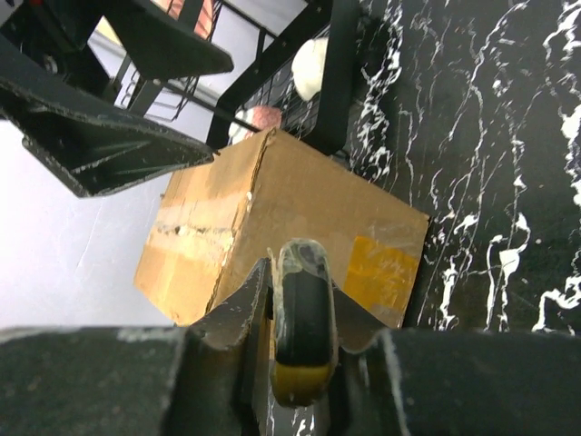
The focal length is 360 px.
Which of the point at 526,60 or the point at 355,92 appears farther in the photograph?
the point at 355,92

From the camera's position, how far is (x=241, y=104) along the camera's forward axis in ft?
2.700

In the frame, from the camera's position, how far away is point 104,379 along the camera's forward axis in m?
0.031

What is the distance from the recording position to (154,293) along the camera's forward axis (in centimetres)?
32.6

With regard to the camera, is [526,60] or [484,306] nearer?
[484,306]

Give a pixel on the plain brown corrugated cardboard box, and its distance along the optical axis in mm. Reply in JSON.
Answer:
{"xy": [300, 194], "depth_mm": 248}

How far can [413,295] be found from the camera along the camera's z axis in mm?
315

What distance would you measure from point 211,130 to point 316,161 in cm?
60.2

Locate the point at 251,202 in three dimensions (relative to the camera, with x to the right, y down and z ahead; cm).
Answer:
(-2.7, -1.3, 22.6)

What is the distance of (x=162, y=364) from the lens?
1.30 inches

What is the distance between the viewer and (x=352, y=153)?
1.508ft

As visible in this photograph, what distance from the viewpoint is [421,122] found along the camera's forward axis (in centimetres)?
37.9

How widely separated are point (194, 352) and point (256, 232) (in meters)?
0.190

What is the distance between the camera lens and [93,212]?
0.761 m

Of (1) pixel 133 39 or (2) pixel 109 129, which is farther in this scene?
(1) pixel 133 39

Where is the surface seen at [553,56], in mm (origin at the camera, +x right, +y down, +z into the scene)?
(210, -133, 284)

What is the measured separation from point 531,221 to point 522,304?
61mm

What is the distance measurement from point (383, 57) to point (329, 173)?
30.2 centimetres
